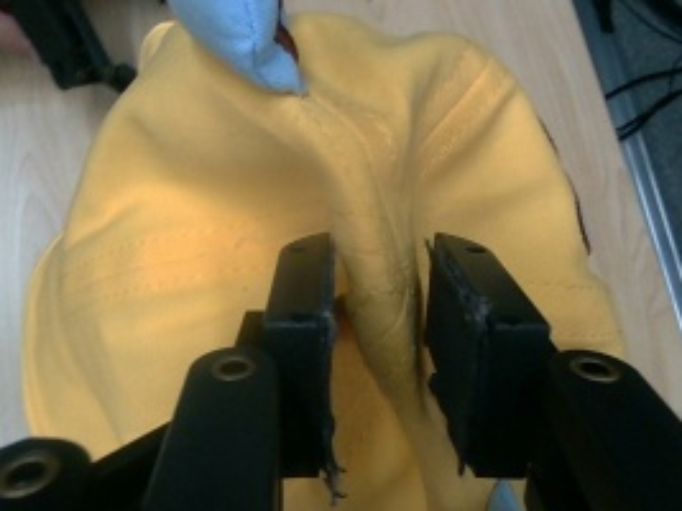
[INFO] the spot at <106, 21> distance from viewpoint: 40.5 centimeters
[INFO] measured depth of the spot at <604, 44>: 139.8 centimeters
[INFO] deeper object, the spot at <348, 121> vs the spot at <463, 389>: The spot at <348, 121>
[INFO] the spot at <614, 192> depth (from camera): 48.4 centimeters
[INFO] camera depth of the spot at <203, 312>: 13.6 centimeters
